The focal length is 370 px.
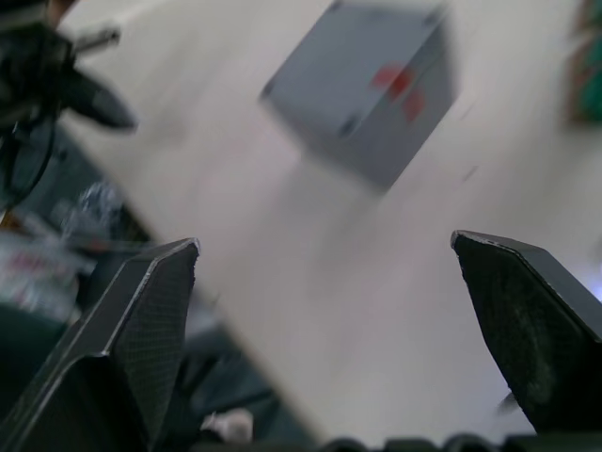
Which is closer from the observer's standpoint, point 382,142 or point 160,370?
point 160,370

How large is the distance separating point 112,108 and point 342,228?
196 mm

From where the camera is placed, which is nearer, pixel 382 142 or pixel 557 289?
pixel 557 289

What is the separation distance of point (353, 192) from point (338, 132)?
2.57 inches

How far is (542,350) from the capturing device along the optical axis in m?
0.068

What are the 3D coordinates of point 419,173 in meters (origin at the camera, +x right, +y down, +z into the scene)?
(0.069, -0.029, 0.212)

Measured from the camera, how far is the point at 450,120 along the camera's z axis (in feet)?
0.706

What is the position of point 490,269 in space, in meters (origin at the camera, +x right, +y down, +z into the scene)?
(0.044, 0.010, 0.084)

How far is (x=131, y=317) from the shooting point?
0.063 meters

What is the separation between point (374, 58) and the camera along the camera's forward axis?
17.4cm

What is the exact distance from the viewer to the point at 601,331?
0.189 feet

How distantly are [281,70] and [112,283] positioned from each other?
16.4cm

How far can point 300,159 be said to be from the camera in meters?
0.259

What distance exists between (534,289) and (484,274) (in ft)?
0.057

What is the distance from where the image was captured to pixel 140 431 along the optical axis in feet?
0.211

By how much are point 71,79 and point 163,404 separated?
0.274 meters

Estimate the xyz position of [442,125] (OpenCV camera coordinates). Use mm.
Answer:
(84, -58, 216)

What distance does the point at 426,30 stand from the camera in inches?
6.61

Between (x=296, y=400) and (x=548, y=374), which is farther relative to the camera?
(x=296, y=400)

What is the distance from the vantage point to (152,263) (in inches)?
2.98
